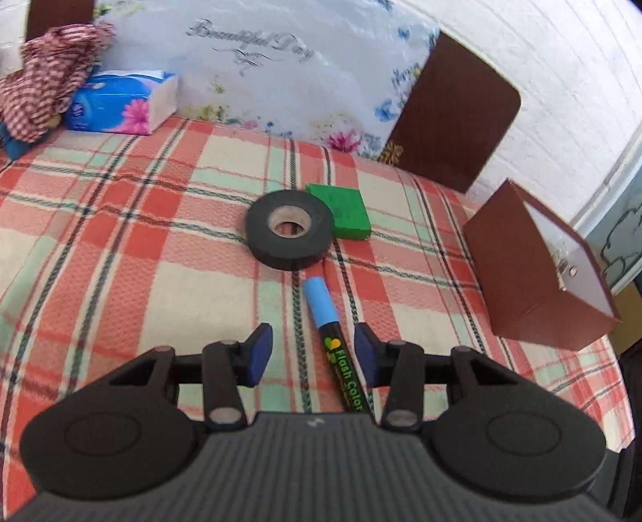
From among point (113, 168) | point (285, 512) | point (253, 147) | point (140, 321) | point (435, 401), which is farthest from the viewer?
point (253, 147)

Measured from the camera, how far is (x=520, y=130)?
0.437 m

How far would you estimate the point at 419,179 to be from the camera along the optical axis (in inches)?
17.81

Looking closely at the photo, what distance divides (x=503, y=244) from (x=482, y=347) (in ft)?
0.428

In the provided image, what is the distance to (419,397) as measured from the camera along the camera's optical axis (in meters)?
0.066

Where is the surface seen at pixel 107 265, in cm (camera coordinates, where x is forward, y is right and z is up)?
(18.5, -15.3, -0.5)

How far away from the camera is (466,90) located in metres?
0.367

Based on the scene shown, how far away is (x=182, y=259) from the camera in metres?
0.215

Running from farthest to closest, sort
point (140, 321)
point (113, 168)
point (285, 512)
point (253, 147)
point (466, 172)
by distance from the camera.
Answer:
point (466, 172) → point (253, 147) → point (113, 168) → point (140, 321) → point (285, 512)

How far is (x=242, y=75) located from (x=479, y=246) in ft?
1.280

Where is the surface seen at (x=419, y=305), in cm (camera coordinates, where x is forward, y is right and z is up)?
(27.6, 10.4, -4.5)

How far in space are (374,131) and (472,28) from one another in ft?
0.802

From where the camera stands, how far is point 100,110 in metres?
0.253

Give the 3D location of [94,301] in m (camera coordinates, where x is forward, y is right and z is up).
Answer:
(0.164, -0.150, -0.029)

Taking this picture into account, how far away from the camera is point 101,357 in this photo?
0.144m

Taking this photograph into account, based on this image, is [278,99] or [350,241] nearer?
[350,241]

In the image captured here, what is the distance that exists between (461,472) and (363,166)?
41.2cm

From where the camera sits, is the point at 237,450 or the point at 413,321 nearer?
the point at 237,450

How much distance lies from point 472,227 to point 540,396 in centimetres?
37.1

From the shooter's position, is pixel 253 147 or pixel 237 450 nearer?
pixel 237 450

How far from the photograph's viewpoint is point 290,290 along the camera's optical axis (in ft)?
0.765

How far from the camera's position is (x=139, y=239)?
21.0cm

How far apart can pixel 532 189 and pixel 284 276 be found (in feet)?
2.110
